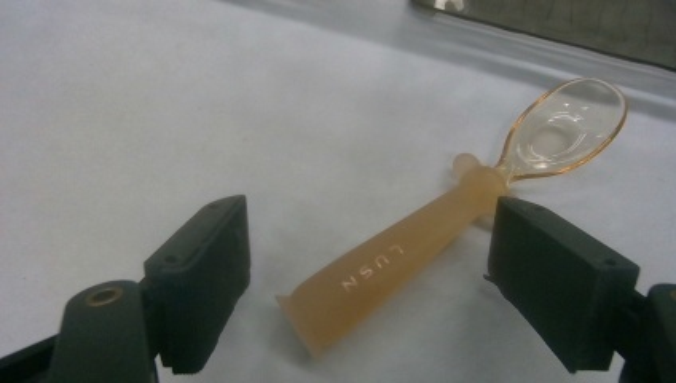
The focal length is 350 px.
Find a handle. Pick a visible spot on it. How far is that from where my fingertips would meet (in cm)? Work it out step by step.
Where the fingertips would meet: at (365, 211), depth ≈ 11.2 cm
Handle: at (334, 299), depth ≈ 9.2 cm
Ahead = object depth − fingertip depth = 9.2 − 11.2 = -2.0 cm
Right of the fingertips ≈ -1.0 cm
Down from the fingertips ≈ 2.2 cm
Total distance = √(ahead² + right² + down²) = √((-2.0)² + (-1.0)² + 2.2²) = 3.1 cm
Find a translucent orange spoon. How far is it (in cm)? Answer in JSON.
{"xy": [569, 125], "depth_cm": 13.2}
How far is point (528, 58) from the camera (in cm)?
14.6
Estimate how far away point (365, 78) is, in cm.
14.3
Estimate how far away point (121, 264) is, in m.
0.113
